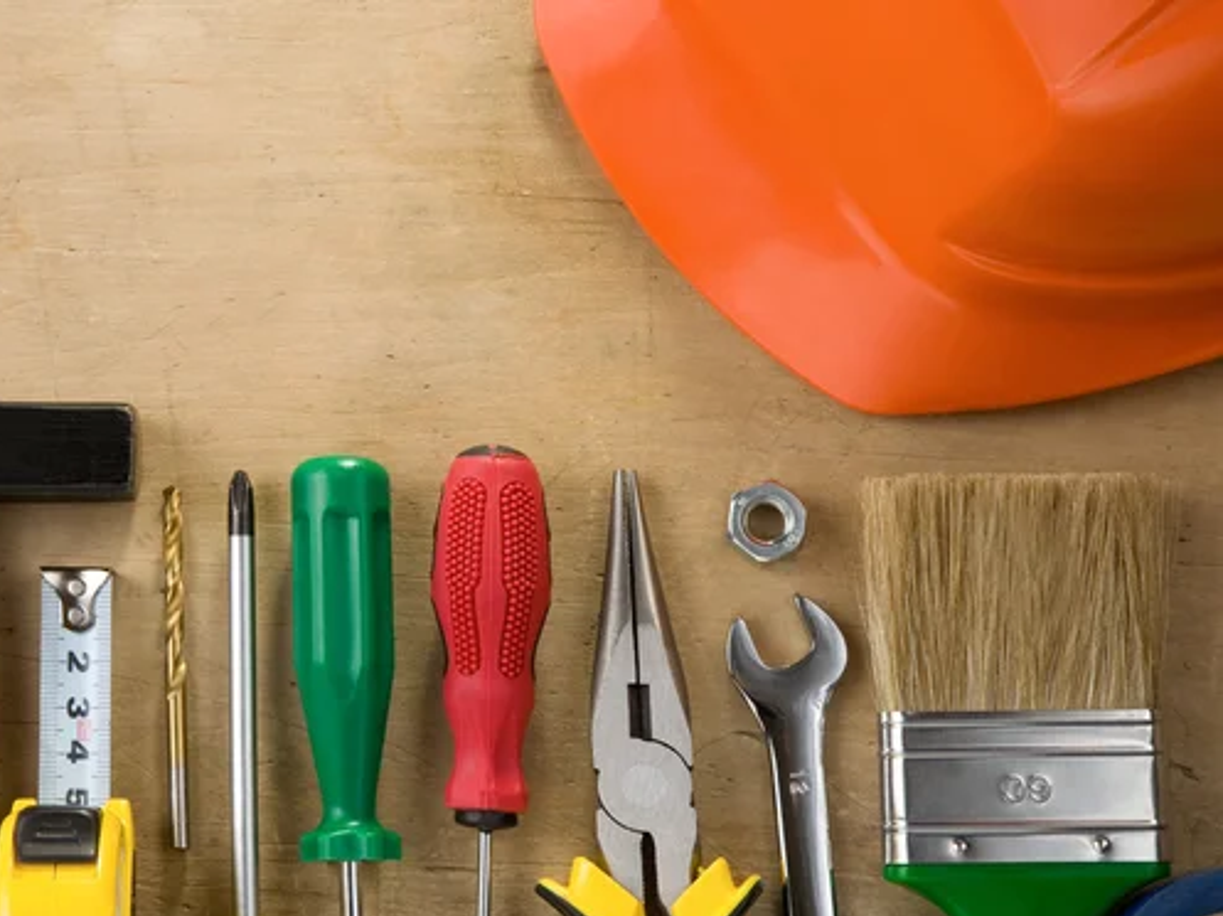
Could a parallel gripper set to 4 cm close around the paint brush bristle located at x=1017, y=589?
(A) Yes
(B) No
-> B
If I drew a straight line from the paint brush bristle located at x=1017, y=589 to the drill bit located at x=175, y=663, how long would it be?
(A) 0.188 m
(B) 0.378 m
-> A
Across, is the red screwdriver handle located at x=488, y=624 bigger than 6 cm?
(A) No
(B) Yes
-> A
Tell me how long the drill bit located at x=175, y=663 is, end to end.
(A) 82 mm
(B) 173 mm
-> A
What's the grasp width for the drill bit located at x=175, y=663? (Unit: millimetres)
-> 4 mm
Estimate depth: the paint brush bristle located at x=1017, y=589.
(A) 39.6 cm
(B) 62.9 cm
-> B
